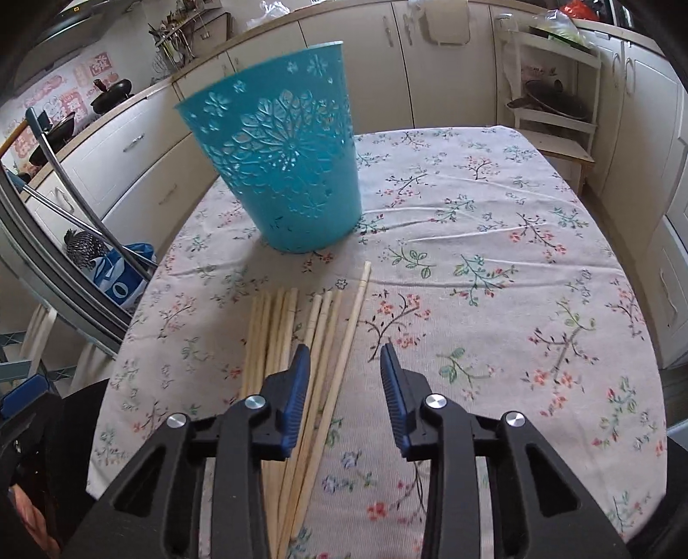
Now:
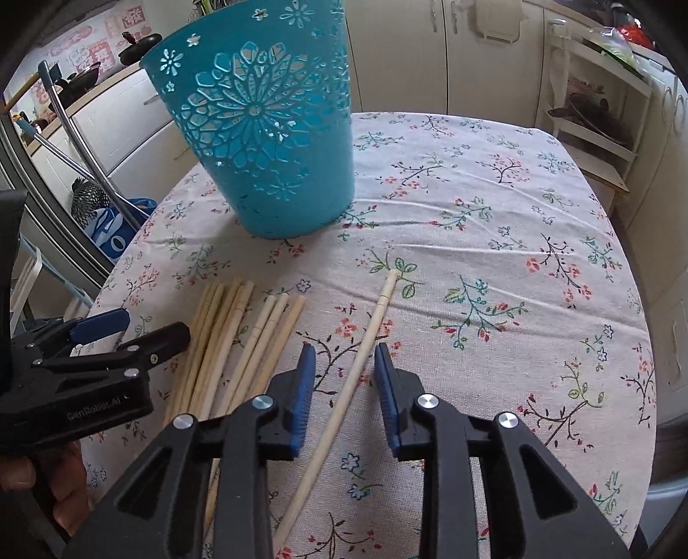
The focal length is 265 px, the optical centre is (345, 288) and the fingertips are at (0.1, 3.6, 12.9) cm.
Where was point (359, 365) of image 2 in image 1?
[403, 332]
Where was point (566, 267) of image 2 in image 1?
[542, 234]
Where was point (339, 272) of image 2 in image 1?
[368, 269]
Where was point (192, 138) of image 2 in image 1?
[232, 171]
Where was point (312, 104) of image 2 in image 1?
[332, 137]
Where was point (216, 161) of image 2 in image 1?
[254, 189]
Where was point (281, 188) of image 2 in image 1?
[311, 208]
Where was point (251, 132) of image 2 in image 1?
[288, 163]
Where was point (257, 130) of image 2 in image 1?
[293, 161]
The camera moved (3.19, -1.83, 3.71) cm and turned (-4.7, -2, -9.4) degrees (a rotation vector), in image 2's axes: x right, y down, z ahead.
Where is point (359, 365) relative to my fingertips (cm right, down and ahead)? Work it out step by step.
Match in image 1: (403, 332)
Lens distortion: small
Without the rotation = (403, 332) rotated by (4.7, 2, 9.4) degrees = (406, 320)
Shift in x = 406 − 359 = 47 px
Pixels from centre = 406 − 345 = 61 px
Depth = (focal length × move right − pixels from centre × move ahead) / shift = (265 × 3.19 − 61 × 3.71) / 47 = (845.35 − 226.31) / 47 = 619.04 / 47 = 13.2 cm
Right of the camera ≈ 0.7 cm
Down from the camera ≈ 4.0 cm
From the fingertips = (right, down, depth) − fingertips = (0.7, 4.0, 13.2) − (0.1, 3.6, 12.9) = (0.6, 0.4, 0.3) cm
Between the fingers? yes
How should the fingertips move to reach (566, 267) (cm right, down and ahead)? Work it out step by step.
Match in image 1: (542, 234)
Lens distortion: too large to triangulate
Depth ≈ 13.4 cm
Right of the camera ≈ 15.2 cm
Down from the camera ≈ -1.4 cm
From the fingertips = (right, down, depth) − fingertips = (15.2, -1.4, 13.4) − (0.1, 3.6, 12.9) = (15.1, -5.0, 0.5) cm
Between the fingers? no
